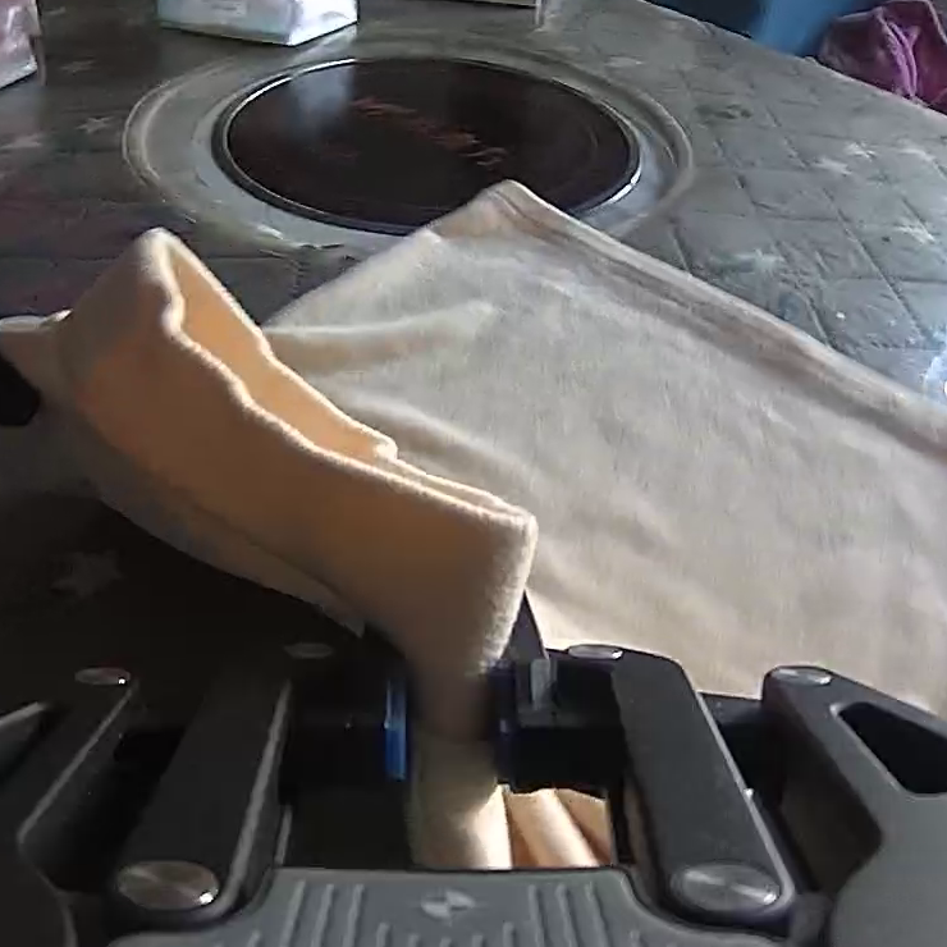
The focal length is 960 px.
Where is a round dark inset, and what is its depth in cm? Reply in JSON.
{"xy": [351, 141], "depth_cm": 50.8}
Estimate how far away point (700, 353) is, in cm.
36.6
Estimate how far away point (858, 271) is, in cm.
43.0
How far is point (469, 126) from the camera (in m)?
0.532
